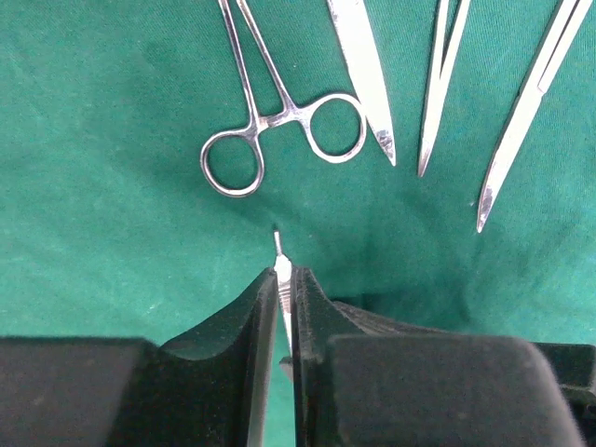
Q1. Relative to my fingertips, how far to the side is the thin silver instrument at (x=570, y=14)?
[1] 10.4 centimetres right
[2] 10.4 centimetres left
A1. [1]

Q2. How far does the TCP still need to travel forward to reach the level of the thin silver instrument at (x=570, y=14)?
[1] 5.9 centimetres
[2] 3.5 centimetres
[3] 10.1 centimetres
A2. [1]

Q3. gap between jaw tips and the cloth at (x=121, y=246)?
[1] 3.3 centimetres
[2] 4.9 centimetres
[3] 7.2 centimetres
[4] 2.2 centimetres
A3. [3]

